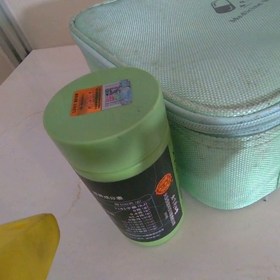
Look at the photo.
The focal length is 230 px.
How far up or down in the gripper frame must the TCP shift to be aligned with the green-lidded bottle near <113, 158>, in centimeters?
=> Up: 2.7 cm
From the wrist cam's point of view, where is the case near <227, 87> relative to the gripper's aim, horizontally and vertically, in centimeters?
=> Right: 2.6 cm, up: 4.7 cm
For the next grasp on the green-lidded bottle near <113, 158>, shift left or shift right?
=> Left
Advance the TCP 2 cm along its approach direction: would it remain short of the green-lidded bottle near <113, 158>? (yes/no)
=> No
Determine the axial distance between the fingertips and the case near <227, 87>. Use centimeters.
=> Around 4.1 cm
